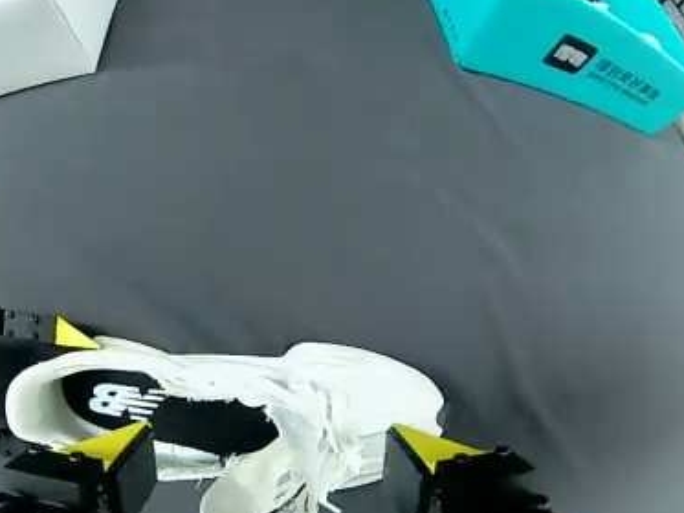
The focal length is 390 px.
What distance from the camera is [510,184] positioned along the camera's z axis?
1.201ft

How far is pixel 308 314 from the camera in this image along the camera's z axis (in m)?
0.299

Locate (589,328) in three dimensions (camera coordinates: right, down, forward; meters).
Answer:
(0.274, 0.070, 0.353)

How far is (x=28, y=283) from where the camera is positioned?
256mm

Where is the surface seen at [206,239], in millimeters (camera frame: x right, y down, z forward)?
(-108, -15, 296)

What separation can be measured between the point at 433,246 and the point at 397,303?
0.061 metres

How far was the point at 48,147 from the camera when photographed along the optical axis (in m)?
0.285

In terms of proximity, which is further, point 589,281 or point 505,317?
point 589,281

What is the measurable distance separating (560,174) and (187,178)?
392 millimetres

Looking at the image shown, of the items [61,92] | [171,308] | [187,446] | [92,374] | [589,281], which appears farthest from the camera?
[589,281]

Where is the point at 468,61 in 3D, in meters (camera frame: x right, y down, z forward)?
(0.150, -0.218, 0.379)

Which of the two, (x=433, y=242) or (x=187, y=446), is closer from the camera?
(x=187, y=446)

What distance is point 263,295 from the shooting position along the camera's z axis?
295mm

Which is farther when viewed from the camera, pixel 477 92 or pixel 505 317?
pixel 477 92

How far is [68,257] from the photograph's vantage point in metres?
0.269

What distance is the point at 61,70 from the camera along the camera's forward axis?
0.949ft

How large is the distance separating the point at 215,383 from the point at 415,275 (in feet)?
0.642

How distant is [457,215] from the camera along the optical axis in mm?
344

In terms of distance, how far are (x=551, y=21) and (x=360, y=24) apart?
211 millimetres

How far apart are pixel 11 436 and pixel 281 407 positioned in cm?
20.6

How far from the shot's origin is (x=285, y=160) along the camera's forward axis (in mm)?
324

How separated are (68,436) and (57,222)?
0.194 meters

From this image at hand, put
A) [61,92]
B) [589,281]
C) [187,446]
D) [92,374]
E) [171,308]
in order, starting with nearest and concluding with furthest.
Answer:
[92,374] → [187,446] → [171,308] → [61,92] → [589,281]
